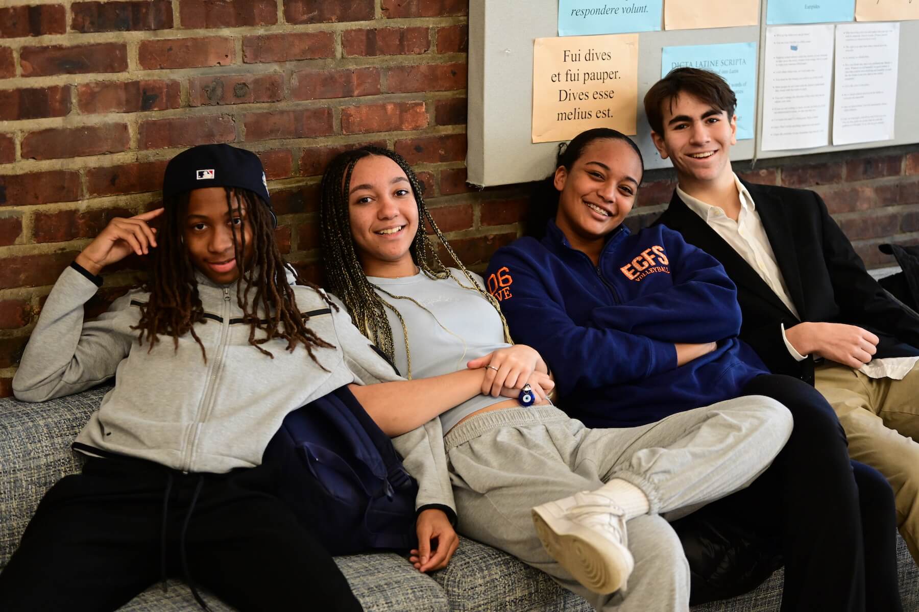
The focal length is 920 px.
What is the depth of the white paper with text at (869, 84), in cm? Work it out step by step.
Endpoints: (868, 23), (864, 143)
True size ≈ 39.0 cm
Apparent size = sqrt((868 - 864)^2 + (143 - 23)^2) = 120 px
Depth = focal length * true size / apparent size = 920 * 39.0 / 120 = 299.0 cm
